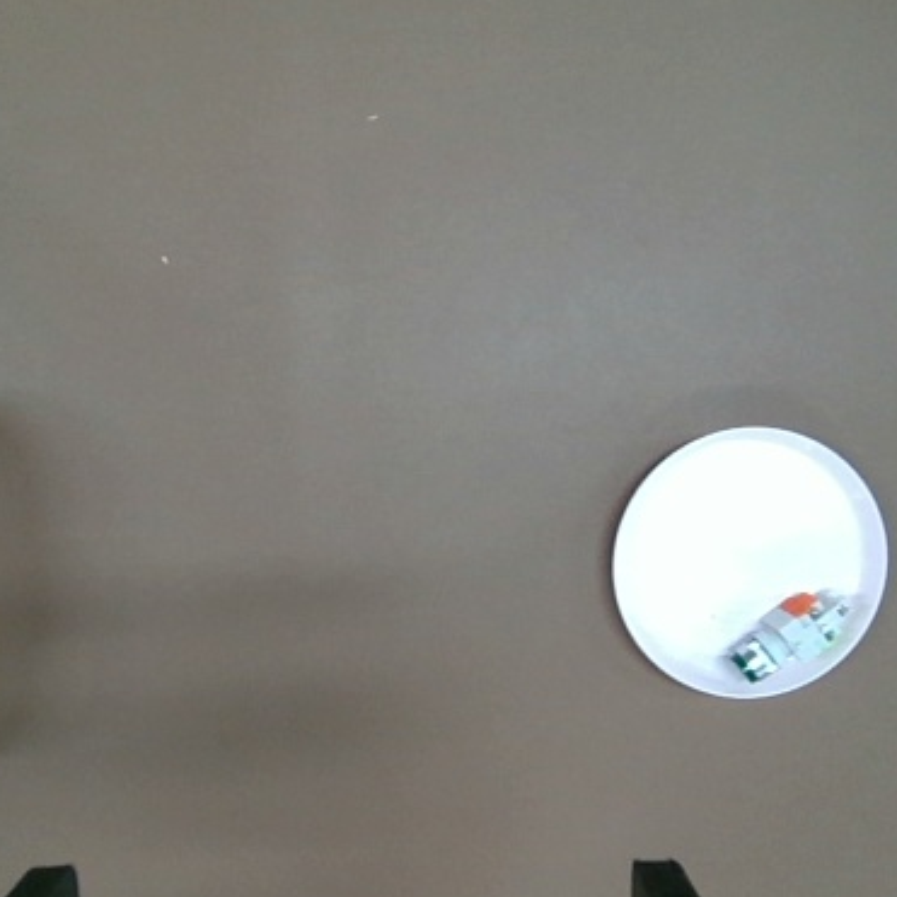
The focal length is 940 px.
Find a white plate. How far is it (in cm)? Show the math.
Pixel: (748, 518)
Edge pixels: (615, 563), (886, 563)
Span in pixels = 886 - 615 = 271 px
Physical span: about 18.6 cm
Depth = focal length * physical span / span in pixels = 940 * 18.6 / 271 = 64.5 cm
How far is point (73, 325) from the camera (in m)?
0.631
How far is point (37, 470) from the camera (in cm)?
64.2
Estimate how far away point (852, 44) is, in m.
0.609
